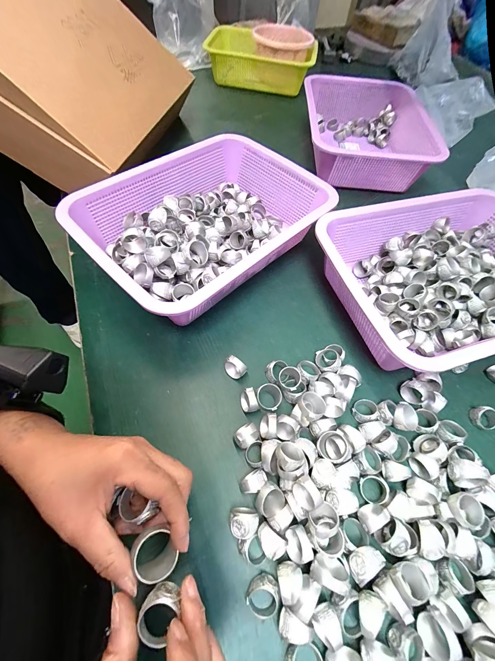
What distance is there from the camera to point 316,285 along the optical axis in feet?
1.32

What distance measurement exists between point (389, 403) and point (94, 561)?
0.943 ft

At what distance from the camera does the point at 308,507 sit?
0.739 ft

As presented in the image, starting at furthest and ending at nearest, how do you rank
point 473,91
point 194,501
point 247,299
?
point 473,91 → point 247,299 → point 194,501

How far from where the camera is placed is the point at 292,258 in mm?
421

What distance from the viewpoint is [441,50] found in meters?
0.70

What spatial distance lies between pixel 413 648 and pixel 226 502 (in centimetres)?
17.2

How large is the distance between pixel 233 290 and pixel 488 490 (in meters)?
0.33

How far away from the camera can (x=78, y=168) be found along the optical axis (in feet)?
1.24

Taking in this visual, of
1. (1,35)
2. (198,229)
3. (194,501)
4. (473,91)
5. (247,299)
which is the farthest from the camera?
(473,91)

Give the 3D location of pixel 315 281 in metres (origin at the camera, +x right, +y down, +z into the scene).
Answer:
(0.098, -0.071, 0.406)

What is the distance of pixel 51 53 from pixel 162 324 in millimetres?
461

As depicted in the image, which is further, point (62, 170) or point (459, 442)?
point (62, 170)

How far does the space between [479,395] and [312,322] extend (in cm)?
20.8

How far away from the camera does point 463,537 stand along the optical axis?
23.4 centimetres

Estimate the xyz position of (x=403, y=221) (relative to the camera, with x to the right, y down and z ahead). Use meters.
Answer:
(0.222, -0.155, 0.399)

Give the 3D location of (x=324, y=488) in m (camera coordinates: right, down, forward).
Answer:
(0.068, 0.139, 0.248)

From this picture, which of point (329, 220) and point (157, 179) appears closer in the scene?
point (329, 220)

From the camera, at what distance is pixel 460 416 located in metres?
0.31

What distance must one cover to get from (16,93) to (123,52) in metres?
0.24

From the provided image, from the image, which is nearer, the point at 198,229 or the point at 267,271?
the point at 198,229

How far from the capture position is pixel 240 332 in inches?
13.65

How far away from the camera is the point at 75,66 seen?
18.16 inches
